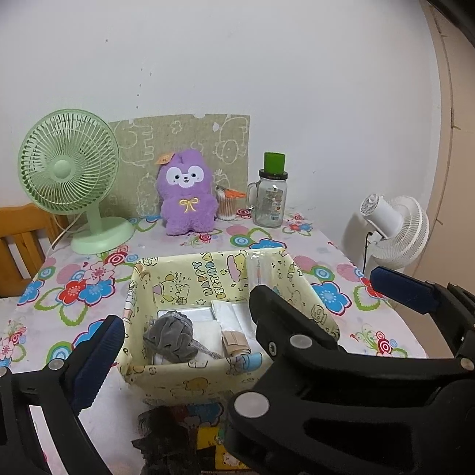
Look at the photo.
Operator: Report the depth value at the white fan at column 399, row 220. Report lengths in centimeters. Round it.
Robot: Roughly 56 cm.
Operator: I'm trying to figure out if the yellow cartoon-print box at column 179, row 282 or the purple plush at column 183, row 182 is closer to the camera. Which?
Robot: The yellow cartoon-print box is in front.
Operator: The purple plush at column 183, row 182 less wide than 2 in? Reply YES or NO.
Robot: NO
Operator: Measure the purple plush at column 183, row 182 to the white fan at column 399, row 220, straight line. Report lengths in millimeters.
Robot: Roughly 712 mm.
